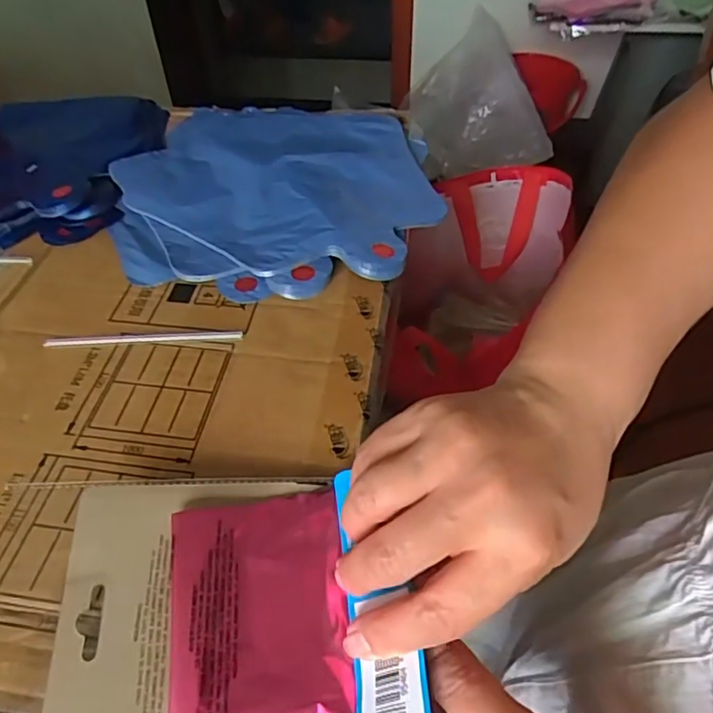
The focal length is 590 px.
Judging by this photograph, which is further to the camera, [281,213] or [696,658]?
[281,213]

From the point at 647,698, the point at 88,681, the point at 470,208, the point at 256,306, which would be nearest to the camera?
the point at 88,681

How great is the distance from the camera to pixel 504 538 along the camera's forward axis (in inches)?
7.90

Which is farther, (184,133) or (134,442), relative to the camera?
(184,133)

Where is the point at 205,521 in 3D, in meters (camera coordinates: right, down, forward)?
(-0.066, 0.072, 0.257)

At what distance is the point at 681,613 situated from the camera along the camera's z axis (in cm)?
25.4

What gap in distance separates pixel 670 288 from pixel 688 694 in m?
0.17

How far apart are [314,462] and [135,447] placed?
0.09m

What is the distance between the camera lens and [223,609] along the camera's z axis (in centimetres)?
23.8

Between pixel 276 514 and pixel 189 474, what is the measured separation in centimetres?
5.6

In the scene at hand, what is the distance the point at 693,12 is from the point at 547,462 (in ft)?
6.20

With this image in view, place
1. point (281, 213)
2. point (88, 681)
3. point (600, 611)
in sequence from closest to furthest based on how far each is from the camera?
point (88, 681) → point (600, 611) → point (281, 213)

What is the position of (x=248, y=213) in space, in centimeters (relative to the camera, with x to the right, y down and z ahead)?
(-8.2, -10.8, 43.9)

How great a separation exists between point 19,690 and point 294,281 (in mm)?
250

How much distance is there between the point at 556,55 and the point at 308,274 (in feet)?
6.95

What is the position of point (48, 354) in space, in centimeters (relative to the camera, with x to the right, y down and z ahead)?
(-18.5, -0.1, 34.8)

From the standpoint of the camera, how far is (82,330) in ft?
1.20

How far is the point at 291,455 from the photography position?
30.4 cm

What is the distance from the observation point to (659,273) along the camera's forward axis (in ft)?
0.90

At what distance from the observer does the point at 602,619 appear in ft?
0.94

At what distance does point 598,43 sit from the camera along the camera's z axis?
6.740ft

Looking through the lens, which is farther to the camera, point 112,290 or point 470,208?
point 470,208

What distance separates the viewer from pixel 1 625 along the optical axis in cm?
24.5
